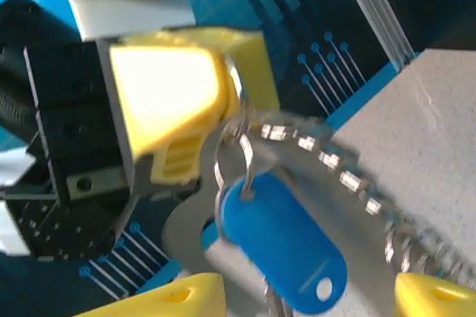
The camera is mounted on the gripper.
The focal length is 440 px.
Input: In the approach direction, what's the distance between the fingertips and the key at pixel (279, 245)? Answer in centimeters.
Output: The key at pixel (279, 245): 3.3 cm.
